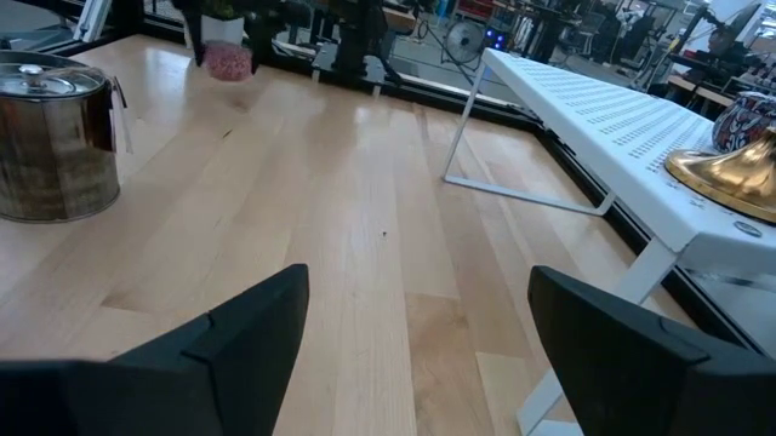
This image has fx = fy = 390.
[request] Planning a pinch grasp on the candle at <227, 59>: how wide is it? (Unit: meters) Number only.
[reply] 0.057
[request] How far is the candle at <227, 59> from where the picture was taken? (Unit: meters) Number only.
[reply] 0.499
